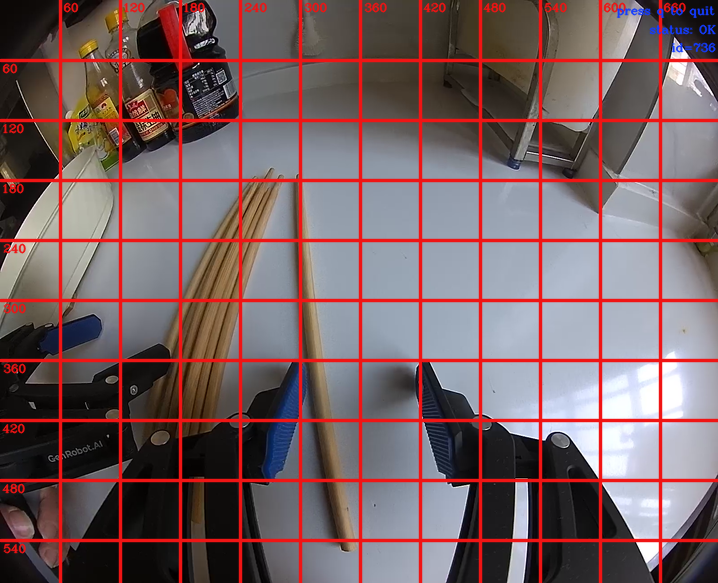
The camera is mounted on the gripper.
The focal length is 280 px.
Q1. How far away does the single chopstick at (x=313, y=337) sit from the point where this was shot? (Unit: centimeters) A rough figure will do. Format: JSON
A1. {"value_cm": 13}

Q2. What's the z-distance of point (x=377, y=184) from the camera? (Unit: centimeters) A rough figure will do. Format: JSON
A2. {"value_cm": 18}

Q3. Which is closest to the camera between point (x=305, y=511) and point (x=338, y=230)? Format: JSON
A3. {"value": "point (x=305, y=511)"}

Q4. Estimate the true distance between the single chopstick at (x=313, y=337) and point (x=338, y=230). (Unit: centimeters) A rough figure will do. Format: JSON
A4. {"value_cm": 7}

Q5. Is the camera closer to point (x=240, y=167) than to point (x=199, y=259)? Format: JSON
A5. {"value": false}

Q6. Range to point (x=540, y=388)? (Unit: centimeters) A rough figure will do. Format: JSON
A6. {"value_cm": 12}

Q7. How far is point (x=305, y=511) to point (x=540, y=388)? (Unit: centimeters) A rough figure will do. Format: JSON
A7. {"value_cm": 13}

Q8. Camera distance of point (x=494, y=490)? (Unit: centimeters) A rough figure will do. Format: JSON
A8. {"value_cm": 5}

